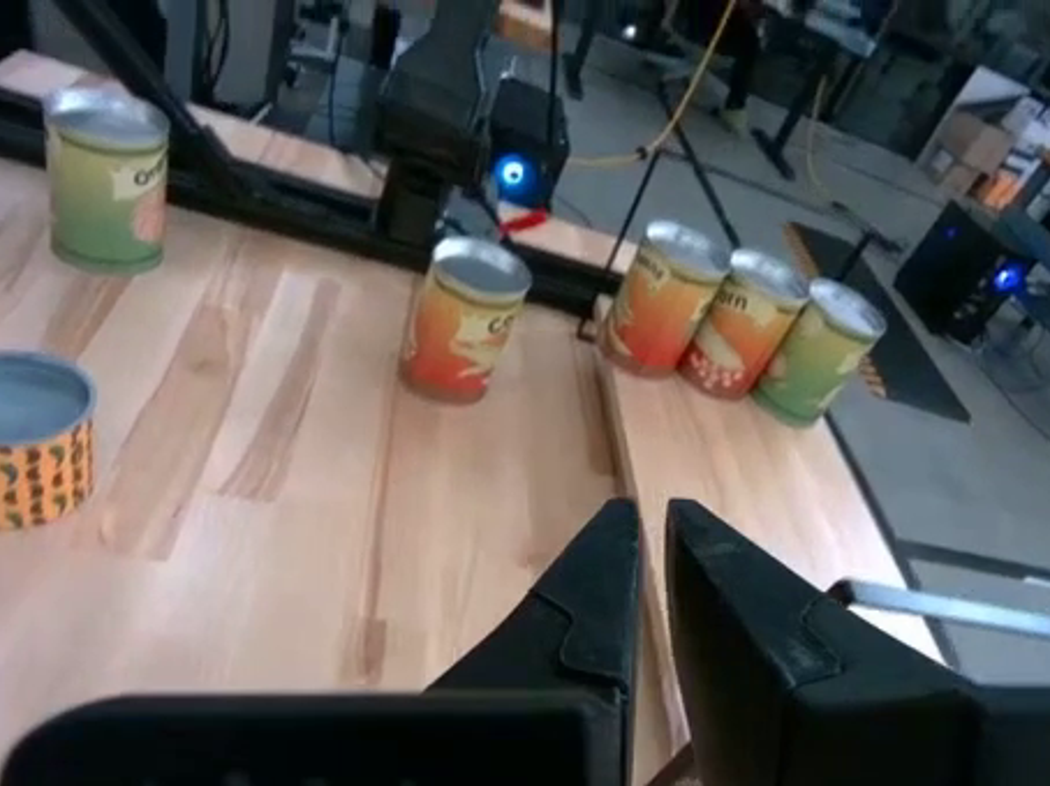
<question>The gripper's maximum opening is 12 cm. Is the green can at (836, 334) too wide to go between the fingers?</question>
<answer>no</answer>
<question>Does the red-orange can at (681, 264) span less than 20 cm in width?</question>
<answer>yes</answer>
